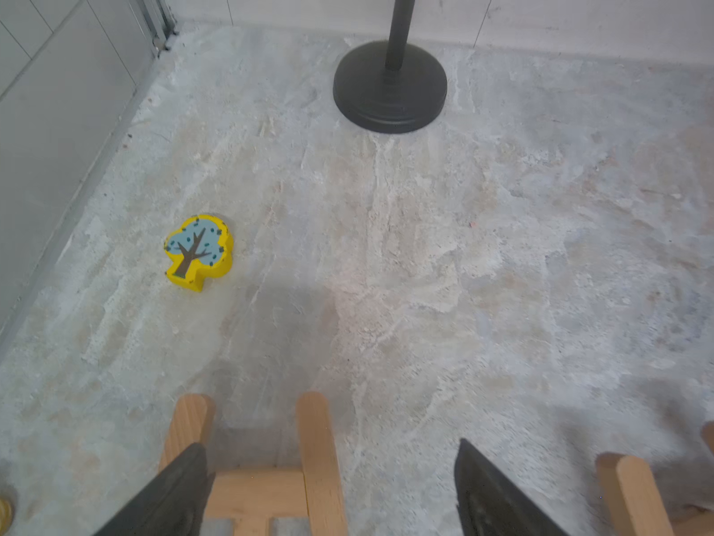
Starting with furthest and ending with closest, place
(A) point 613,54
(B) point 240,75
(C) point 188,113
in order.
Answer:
(A) point 613,54 → (B) point 240,75 → (C) point 188,113

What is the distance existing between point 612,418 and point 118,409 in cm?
31.8

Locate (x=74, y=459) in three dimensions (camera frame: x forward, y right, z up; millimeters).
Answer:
(163, -173, -109)

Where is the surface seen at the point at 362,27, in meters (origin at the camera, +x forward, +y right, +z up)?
(0.370, 0.004, 0.267)

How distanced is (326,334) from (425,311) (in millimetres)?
74

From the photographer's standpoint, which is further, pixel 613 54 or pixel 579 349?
pixel 613 54

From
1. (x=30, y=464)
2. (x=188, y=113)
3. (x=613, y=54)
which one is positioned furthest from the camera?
(x=613, y=54)

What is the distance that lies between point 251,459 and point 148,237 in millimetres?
180

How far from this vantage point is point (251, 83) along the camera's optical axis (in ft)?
1.040

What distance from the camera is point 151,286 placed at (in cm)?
21.3

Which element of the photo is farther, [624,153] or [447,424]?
[624,153]

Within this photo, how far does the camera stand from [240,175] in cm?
26.4

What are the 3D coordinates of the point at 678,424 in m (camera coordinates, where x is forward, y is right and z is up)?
(0.205, 0.203, -0.093)

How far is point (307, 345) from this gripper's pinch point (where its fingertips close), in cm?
11.5

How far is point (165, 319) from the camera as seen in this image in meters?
0.204

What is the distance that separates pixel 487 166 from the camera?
286 millimetres

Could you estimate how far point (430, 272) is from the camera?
23.7 centimetres

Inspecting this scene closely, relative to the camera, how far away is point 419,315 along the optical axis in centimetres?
22.1

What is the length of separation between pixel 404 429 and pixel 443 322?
7.4 centimetres

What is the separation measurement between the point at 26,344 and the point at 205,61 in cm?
30.6

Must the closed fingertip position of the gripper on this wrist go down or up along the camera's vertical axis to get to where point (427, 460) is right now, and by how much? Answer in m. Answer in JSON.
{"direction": "down", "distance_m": 0.056}

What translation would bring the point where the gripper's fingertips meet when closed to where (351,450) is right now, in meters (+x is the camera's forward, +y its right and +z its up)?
(0.088, 0.005, -0.051)

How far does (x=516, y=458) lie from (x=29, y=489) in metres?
0.292

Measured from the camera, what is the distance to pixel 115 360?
0.620 ft

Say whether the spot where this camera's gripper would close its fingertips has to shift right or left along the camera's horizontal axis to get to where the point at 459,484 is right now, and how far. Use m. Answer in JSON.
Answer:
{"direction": "right", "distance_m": 0.039}

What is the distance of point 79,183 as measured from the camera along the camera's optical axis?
0.895 ft
